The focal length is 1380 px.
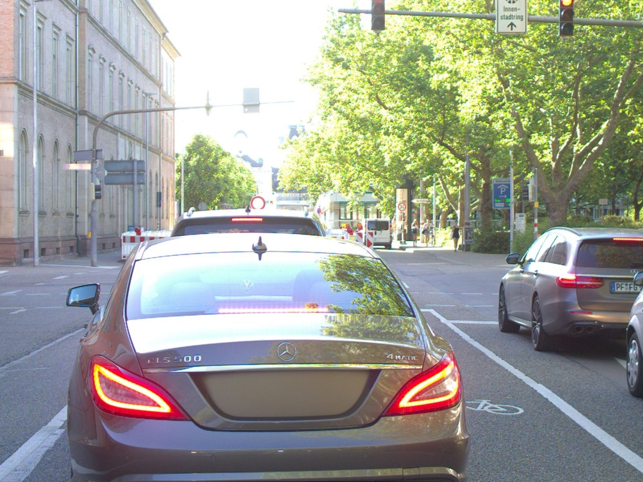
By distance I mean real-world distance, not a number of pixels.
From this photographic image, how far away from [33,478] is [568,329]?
8525mm

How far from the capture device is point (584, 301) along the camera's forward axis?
603 inches

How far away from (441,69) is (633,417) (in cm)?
5710

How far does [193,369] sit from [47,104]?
40060 mm

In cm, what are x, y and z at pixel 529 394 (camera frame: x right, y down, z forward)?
(183, 135, 1219)

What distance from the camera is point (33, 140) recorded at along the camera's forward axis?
1830 inches

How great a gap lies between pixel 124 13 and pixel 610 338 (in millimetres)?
52460

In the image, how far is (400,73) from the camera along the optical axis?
219ft

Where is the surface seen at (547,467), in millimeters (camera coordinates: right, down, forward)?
(1418, 1415, 8667)

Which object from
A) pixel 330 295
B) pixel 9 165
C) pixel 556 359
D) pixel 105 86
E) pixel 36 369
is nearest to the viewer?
pixel 330 295

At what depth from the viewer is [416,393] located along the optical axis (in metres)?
5.80

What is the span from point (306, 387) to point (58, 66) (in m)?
45.7

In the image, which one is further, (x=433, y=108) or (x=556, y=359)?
(x=433, y=108)

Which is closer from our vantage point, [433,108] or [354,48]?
[433,108]

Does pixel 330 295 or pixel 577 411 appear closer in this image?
pixel 330 295

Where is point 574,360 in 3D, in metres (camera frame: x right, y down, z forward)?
(2.84, 1.33, 15.45)

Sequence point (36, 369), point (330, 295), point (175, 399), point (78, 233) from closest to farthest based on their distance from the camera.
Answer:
point (175, 399) < point (330, 295) < point (36, 369) < point (78, 233)

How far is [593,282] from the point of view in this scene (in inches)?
607

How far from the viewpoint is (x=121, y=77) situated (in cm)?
6354

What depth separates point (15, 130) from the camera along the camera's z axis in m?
44.2

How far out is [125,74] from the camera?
65789 mm

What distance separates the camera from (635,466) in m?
8.65

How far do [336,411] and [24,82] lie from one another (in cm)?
3995
